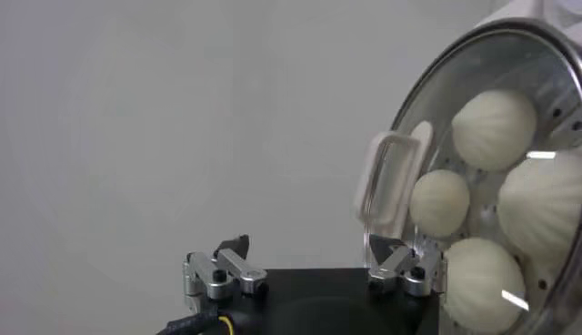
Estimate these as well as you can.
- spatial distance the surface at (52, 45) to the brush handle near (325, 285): Brush handle not found.
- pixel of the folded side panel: Not visible.
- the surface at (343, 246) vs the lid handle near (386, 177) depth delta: 18.1 cm.
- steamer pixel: (427, 92)
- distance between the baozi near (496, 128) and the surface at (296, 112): 35.9 cm.
